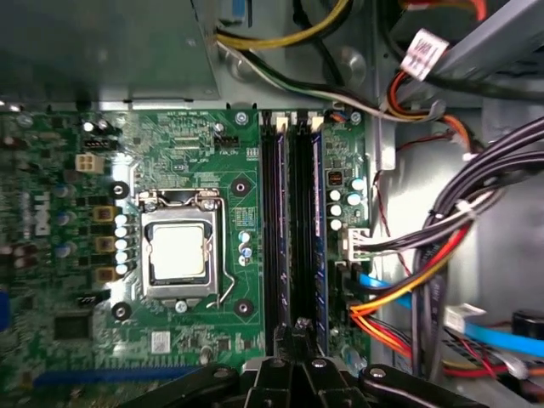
Question: How far does point (88, 373) sit from the processor socket at (178, 253)?
Answer: 9 centimeters

Question: How far is the processor socket at (178, 253) from me, looking through this camera?
Answer: 20 centimeters

Question: Can you tell how far point (297, 182) is from the camera?
Answer: 21 centimeters

